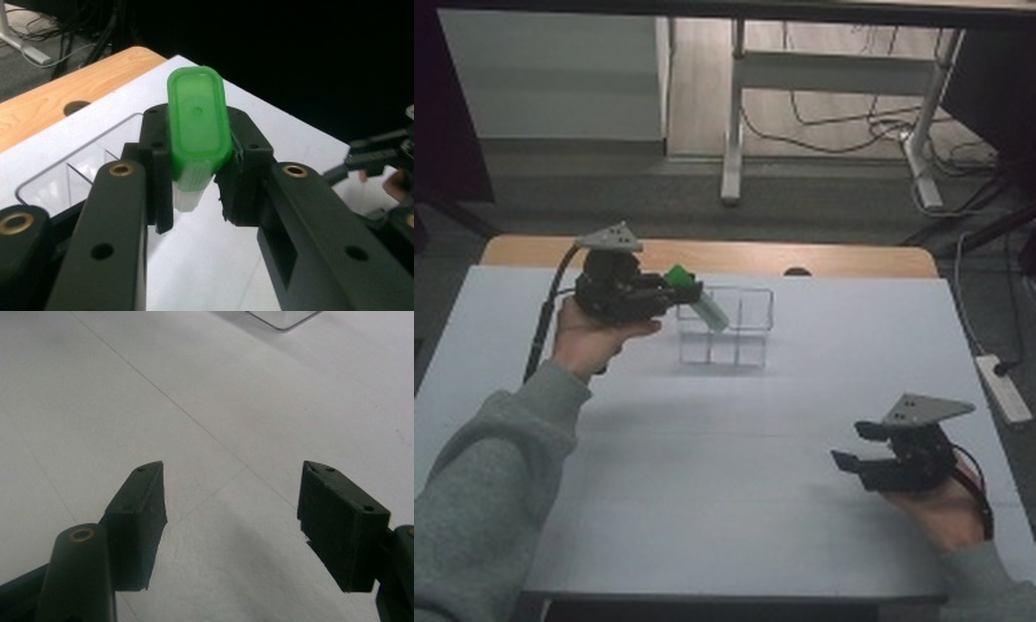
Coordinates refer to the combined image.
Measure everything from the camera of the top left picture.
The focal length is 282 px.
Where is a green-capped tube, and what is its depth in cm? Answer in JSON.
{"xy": [195, 122], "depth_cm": 8.9}
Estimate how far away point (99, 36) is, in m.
1.65
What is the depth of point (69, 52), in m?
1.60
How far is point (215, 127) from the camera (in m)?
0.09
